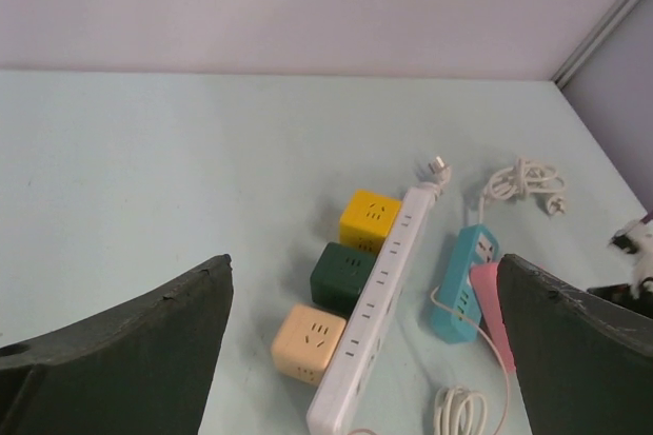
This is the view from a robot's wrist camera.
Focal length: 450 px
Q1. If grasping right here misses the pink power strip at pixel (481, 275), should the retry be further to the right or left in the camera view?
A1. Right.

Q2. Moving from the cream cube socket to the pink power strip at pixel (481, 275), does the horizontal pixel coordinate increase?
A2. Yes.

